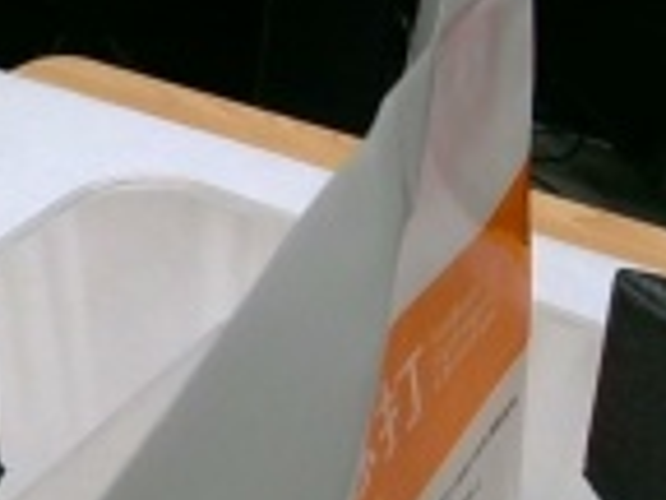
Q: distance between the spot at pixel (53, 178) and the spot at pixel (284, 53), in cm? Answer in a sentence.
A straight line from the spot at pixel (53, 178) to the spot at pixel (284, 53) would be 96.9 cm long.
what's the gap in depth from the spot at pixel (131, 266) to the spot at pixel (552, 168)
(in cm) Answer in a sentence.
Along the optical axis, the spot at pixel (552, 168) is offset behind the spot at pixel (131, 266) by 161.9 cm.
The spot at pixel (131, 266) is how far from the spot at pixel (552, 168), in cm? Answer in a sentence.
The 3D distance between the spot at pixel (552, 168) and the spot at pixel (131, 266) comes to 168.3 cm.
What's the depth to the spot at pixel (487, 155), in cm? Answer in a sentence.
The range from the camera to the spot at pixel (487, 155) is 15.5 cm.
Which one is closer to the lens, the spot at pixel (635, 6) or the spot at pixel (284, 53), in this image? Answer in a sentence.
The nearer to the camera, of the spot at pixel (635, 6) and the spot at pixel (284, 53), is the spot at pixel (284, 53).
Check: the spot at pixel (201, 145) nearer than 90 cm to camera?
yes
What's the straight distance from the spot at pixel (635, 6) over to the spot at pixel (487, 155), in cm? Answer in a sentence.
The direct distance between the spot at pixel (635, 6) and the spot at pixel (487, 155) works out to 160.6 cm.
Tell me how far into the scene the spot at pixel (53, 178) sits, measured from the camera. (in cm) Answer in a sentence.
In this image, the depth of the spot at pixel (53, 178) is roughly 43.5 cm.
